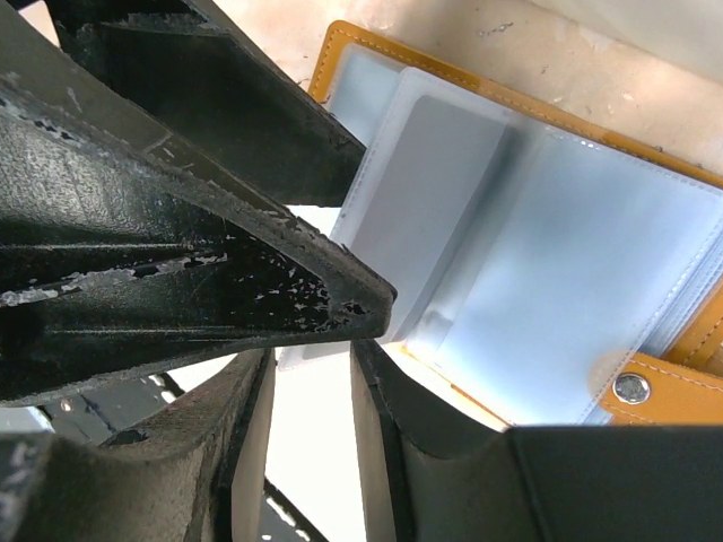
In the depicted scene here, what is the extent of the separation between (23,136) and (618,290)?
152mm

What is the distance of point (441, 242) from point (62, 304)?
11.3 centimetres

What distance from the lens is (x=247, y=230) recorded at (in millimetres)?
81

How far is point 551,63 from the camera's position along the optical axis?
159mm

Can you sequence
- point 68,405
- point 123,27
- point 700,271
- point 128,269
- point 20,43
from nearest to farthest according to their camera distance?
point 20,43 → point 128,269 → point 123,27 → point 700,271 → point 68,405

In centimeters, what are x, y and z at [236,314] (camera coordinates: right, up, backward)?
(-2.4, -0.8, -9.3)

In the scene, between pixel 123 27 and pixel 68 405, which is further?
pixel 68 405

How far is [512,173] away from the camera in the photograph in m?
0.161

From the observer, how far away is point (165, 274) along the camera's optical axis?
0.281ft

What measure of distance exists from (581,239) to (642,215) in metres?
0.017

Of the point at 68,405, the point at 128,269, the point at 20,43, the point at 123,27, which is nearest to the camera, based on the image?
the point at 20,43

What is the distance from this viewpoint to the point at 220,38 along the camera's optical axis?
10.8 centimetres

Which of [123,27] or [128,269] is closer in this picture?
[128,269]

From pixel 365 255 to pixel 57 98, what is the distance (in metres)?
0.091

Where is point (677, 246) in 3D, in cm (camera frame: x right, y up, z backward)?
(8.8, 0.7, -14.2)

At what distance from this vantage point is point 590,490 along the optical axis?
0.107 ft

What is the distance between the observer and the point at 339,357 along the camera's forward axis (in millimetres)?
218

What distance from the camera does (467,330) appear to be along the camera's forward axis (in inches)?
7.00

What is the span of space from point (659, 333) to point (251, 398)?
121 mm

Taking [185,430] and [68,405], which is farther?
[68,405]

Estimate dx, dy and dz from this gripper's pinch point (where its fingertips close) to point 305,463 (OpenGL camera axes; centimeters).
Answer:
(-1.4, -7.5, -9.3)

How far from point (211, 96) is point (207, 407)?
74 mm

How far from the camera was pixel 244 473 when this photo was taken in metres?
0.089

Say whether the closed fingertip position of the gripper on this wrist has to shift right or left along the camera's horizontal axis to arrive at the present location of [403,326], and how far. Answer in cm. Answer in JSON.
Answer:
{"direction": "right", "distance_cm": 3.0}

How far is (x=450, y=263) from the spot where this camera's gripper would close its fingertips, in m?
0.059

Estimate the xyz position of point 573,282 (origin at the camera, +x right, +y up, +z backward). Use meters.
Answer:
(0.065, -0.004, -0.156)

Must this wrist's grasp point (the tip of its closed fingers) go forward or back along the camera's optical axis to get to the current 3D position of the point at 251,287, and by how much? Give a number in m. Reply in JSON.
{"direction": "back", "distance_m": 0.059}
